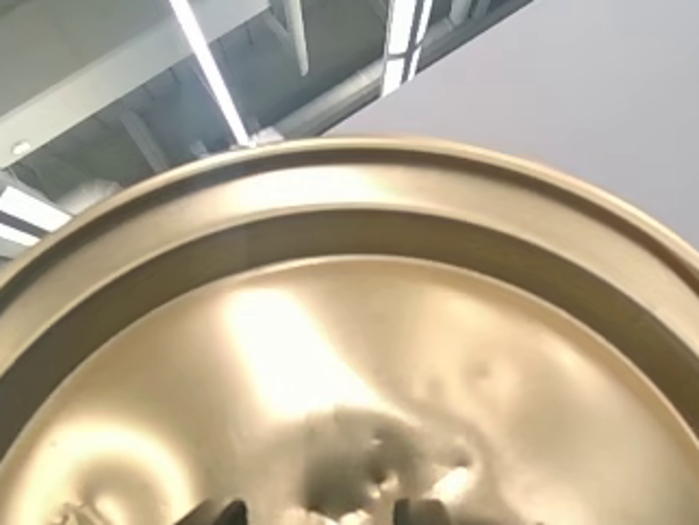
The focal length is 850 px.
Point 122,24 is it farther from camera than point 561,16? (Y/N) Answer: Y
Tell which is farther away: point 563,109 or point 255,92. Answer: point 255,92
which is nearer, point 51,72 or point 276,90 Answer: point 51,72
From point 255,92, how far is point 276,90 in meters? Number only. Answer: 0.10
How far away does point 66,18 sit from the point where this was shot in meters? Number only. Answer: 2.36
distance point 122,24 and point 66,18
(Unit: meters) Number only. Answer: 0.18
